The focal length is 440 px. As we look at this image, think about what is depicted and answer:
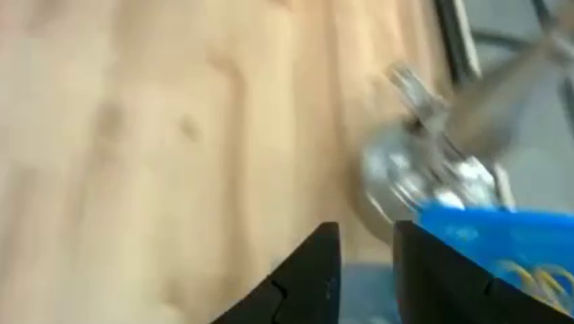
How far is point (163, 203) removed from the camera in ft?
1.218

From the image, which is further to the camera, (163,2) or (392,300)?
(163,2)

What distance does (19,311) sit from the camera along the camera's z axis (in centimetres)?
32.1

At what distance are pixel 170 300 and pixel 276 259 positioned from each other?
0.086m

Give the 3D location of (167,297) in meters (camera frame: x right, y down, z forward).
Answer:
(-0.088, 0.101, 0.340)

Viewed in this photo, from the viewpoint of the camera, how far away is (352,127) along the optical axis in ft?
1.431

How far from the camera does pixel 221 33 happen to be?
0.458 meters

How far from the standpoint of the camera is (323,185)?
1.319 ft

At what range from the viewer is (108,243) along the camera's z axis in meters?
0.350

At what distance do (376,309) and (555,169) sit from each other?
151.9 cm

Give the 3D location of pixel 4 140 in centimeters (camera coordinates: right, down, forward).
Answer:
(-22.1, -1.6, 37.2)

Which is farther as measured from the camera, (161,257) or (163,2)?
(163,2)

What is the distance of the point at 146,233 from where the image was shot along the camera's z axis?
0.358 m

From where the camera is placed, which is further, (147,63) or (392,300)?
(147,63)

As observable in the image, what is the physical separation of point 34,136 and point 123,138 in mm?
66

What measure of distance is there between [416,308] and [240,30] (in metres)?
0.421

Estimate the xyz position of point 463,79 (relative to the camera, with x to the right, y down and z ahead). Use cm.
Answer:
(19.3, -9.0, 47.2)

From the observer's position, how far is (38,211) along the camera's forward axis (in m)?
0.352

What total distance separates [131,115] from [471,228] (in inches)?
12.13

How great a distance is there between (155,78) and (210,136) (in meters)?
0.077

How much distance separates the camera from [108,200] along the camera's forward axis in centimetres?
36.4

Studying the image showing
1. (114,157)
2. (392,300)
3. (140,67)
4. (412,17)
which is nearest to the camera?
(392,300)

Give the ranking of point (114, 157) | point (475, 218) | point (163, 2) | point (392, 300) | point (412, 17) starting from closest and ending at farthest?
point (475, 218) → point (392, 300) → point (114, 157) → point (163, 2) → point (412, 17)
